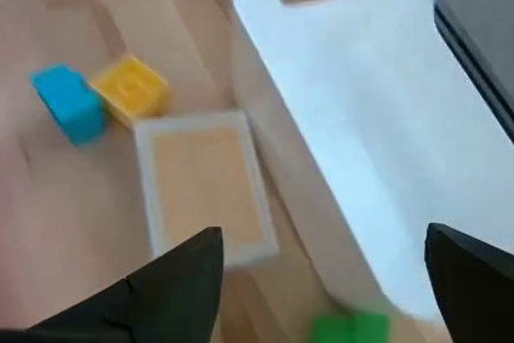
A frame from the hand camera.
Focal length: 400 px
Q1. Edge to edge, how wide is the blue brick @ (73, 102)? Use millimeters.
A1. 24 millimeters.

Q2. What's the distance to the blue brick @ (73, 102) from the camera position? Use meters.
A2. 0.210 meters.

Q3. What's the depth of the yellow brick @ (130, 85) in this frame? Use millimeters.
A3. 232 millimeters.

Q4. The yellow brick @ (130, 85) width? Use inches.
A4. 1.4 inches.

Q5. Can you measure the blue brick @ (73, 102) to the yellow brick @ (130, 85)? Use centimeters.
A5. 3.4 centimeters.

